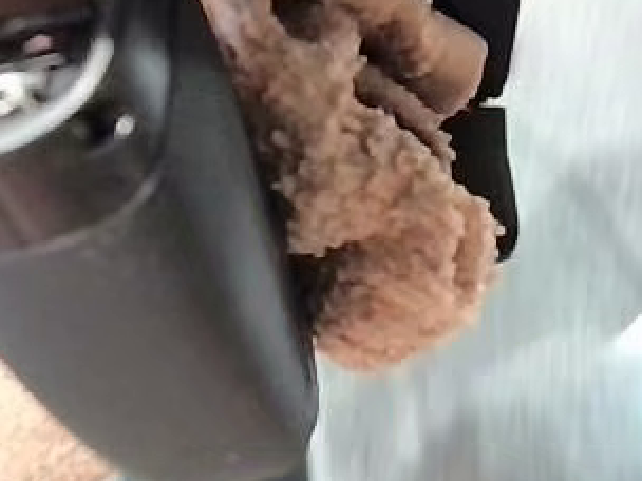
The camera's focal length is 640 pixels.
Q1. At what distance from the camera does the spot at (248, 389) appear in cm?
A1. approx. 8.4 centimeters

Q2. Which lies at the greater depth: the spot at (250, 391) or the spot at (161, 237)?
A2. the spot at (250, 391)

Q3. depth of the spot at (53, 79)
Answer in cm.
A3. approx. 5.3 centimeters

Q4. Tell me the distance from the camera to the spot at (254, 83). Answer in cm.
A4. approx. 7.2 centimeters

Q5. The spot at (153, 60): more than 10 centimeters from the lens or not? (yes/no)
A5. no

Q6. Report the depth value at the spot at (47, 155). Answer in cm.
A6. approx. 5.1 centimeters

